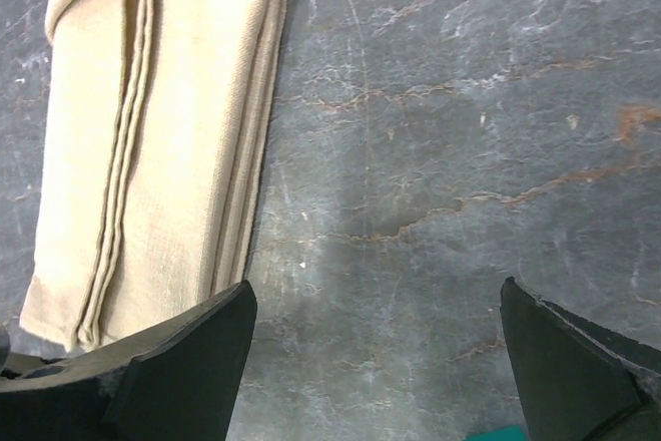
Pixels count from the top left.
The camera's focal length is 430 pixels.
Question: Is the cloth at column 163, row 69 positioned less than 30 cm from the arm's fingertips? Answer in JSON.
Answer: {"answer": true}

